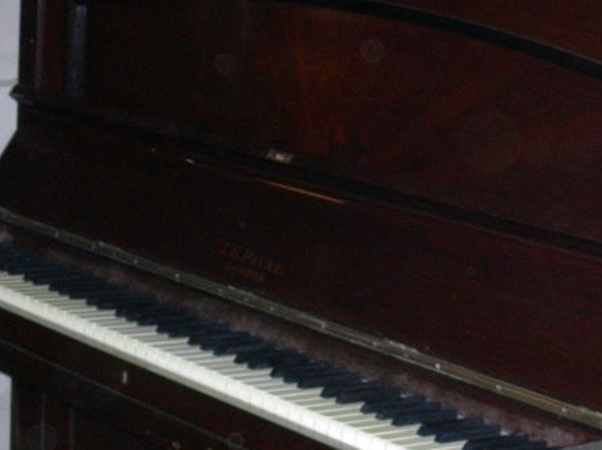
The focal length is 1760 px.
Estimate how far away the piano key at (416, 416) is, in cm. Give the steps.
Edges: (386, 416), (454, 412)
Actual size: about 7.7 cm
Size in the image = sqrt((454 - 386)^2 + (416 - 412)^2) = 68 px
Distance from the camera = focal length * actual size / size in the image = 1760 * 7.7 / 68 = 199.3 cm
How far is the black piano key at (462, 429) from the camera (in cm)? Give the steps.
Edges: (420, 434), (496, 426)
Actual size: about 8.3 cm
Size in the image = sqrt((496 - 420)^2 + (434 - 426)^2) = 76 px
Distance from the camera = focal length * actual size / size in the image = 1760 * 8.3 / 76 = 192.2 cm
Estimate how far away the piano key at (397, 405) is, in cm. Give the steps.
Edges: (361, 407), (426, 404)
Actual size: about 7.4 cm
Size in the image = sqrt((426 - 361)^2 + (407 - 404)^2) = 65 px
Distance from the camera = focal length * actual size / size in the image = 1760 * 7.4 / 65 = 200.4 cm
